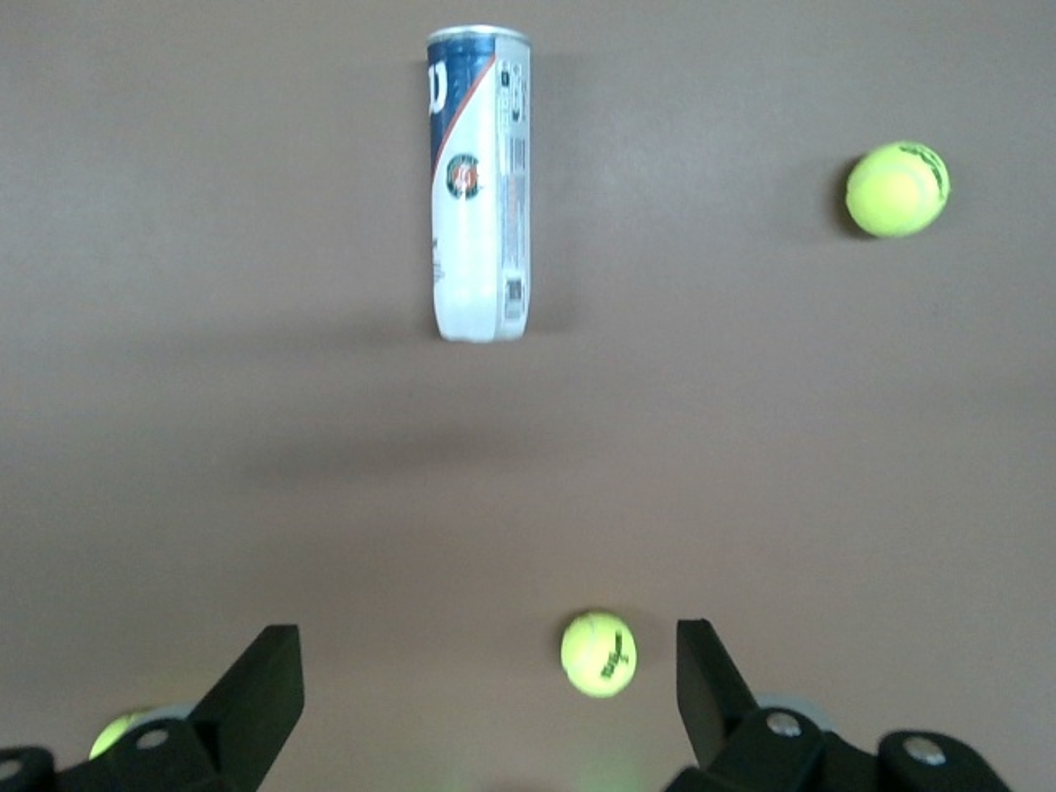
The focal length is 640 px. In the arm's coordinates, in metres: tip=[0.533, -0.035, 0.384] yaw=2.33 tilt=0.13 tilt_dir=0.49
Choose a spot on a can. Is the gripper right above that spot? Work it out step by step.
Can: at (479, 61)
Going straight down, the gripper lands at: (529, 359)
Offset right in the image ≈ -0.030 m
Offset up in the image ≈ 0.216 m
Image right, in the arm's axes = (cos(yaw), sin(yaw)) = (cos(2.33), sin(2.33)) = (-0.688, 0.725)
Image up, in the arm's axes = (-sin(yaw), cos(yaw)) = (-0.725, -0.688)
Move = offset right × image right + offset up × image up = -0.030 × (-0.688, 0.725) + 0.216 × (-0.725, -0.688) = (-0.136, -0.170) m
Goal = tip + move = (0.533, -0.035) + (-0.136, -0.170) = (0.397, -0.205) m
Distance to move = √((-0.136)² + (-0.170)²) = 0.218 m
Lined up (within 0.02 m)? 0.218 ≥ 0.02, so no
